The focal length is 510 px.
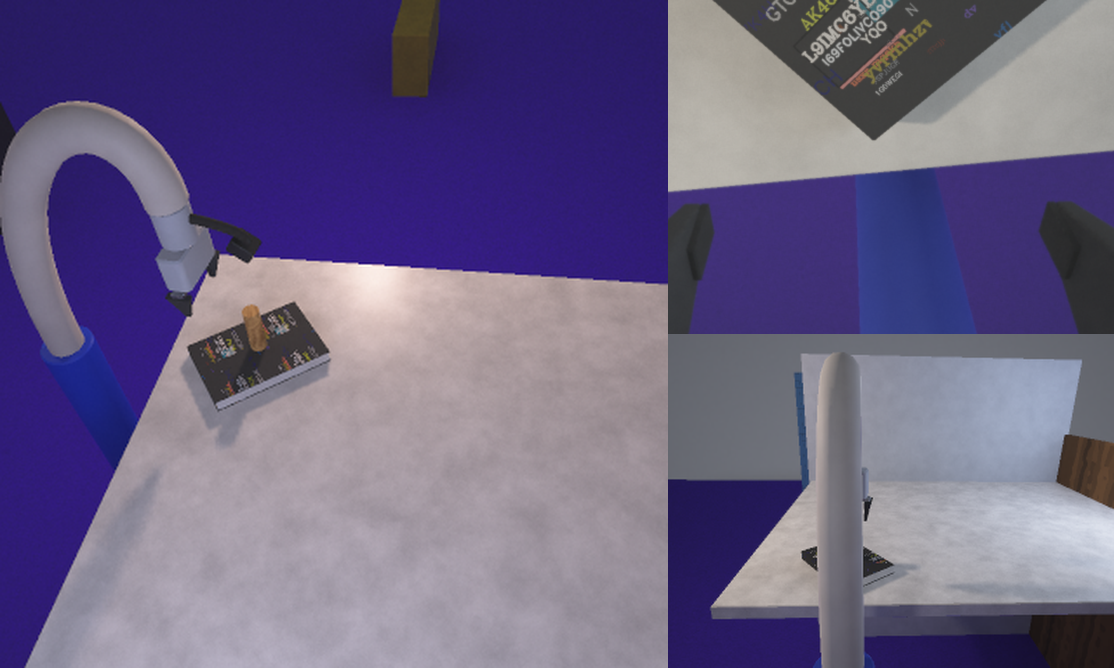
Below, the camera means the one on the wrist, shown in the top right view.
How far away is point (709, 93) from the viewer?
0.256 metres

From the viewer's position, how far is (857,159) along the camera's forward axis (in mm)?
286

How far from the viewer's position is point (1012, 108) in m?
0.276

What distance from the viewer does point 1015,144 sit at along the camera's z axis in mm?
289

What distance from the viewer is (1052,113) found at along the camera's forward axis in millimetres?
279

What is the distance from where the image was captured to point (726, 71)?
250 millimetres

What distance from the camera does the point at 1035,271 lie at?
1690mm

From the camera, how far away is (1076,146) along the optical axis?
292mm

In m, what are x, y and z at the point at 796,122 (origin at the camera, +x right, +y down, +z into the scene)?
(-0.051, -0.024, 0.270)

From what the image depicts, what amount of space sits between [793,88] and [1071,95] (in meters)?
0.143

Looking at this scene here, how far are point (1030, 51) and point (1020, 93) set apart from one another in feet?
0.073

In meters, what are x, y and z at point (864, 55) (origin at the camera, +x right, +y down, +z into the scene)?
(-0.012, -0.050, 0.229)

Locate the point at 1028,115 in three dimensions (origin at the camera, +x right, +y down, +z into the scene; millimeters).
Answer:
(72, -27, 279)

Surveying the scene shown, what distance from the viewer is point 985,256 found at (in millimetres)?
1639
